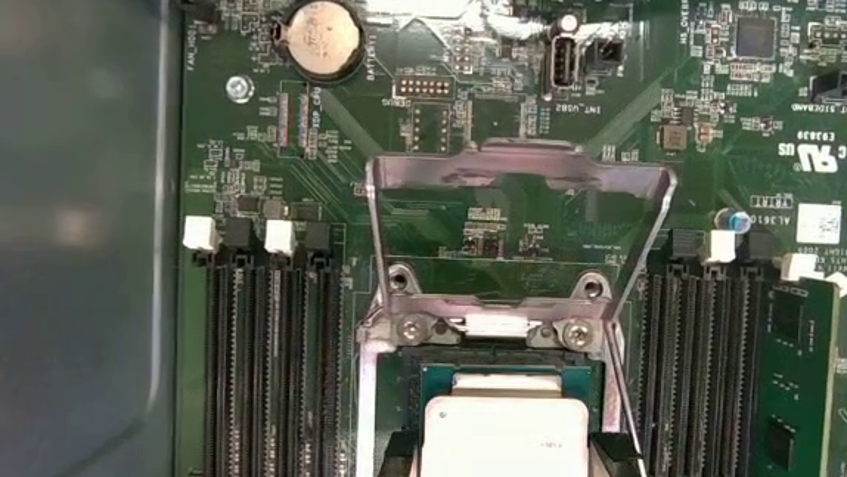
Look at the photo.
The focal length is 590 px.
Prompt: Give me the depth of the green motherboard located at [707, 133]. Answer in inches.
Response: 6.6 in

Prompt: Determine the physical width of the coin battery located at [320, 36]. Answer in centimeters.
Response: 2.2 cm

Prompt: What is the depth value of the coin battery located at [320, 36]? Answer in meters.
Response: 0.159 m

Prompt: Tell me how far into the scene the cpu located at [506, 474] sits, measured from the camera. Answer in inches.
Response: 5.9 in

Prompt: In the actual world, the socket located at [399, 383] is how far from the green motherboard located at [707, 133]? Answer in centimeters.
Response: 11.4 cm

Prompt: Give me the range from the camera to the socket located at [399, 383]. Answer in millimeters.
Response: 168 mm

